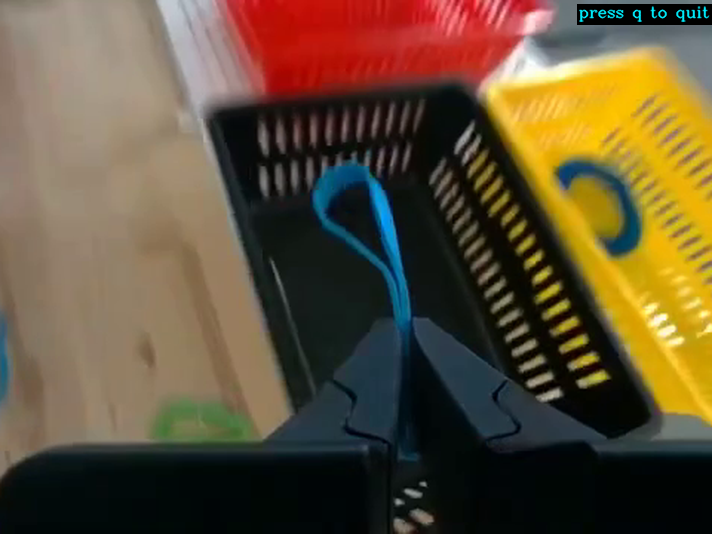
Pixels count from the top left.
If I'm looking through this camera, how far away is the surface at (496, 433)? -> The range from the camera to the surface at (496, 433) is 2.4 inches.
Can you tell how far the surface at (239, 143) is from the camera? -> In this image, the depth of the surface at (239, 143) is roughly 7.0 inches.
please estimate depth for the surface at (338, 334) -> Along the camera's viewing axis, the surface at (338, 334) is 7.8 inches out.
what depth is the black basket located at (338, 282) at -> In this image, the depth of the black basket located at (338, 282) is roughly 8.2 inches.
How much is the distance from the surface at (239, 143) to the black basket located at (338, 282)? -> distance from the surface at (239, 143) to the black basket located at (338, 282) is roughly 2.8 inches
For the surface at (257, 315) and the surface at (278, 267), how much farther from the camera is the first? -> Behind the surface at (278, 267), at a greater camera distance, sits the surface at (257, 315), by 5.2 inches.
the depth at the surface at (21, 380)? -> In this image, the depth of the surface at (21, 380) is roughly 11.4 inches.
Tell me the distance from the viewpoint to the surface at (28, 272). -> The estimated depth of the surface at (28, 272) from the camera is 12.5 inches.
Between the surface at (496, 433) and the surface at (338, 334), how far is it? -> Taking depth into account, the surface at (338, 334) and the surface at (496, 433) are 5.5 inches apart.
